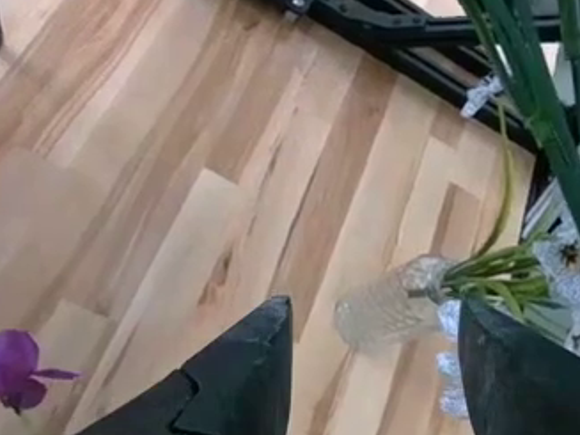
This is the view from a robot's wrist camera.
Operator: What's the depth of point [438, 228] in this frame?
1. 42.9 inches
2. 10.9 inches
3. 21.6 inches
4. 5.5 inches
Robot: 3
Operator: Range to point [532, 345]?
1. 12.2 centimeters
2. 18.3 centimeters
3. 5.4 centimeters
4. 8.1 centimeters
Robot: 4
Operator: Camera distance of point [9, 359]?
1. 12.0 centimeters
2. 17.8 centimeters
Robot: 2
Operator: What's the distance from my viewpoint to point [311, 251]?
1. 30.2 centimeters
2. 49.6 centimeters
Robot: 2
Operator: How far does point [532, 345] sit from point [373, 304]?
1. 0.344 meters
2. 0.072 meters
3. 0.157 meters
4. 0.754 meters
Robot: 1
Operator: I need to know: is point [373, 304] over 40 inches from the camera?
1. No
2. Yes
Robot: 1
